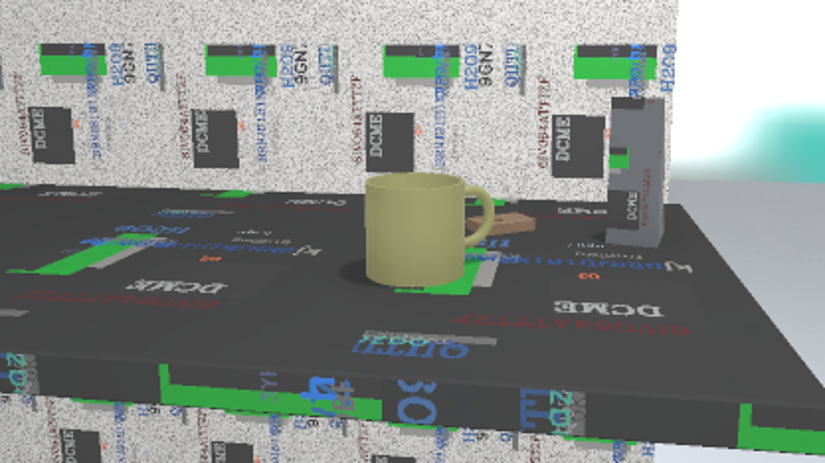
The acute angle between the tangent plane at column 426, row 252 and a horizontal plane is 90°.
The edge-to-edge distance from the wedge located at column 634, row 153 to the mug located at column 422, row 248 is 12.7 cm.
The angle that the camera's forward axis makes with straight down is 76°.
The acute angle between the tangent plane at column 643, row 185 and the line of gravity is 0°.
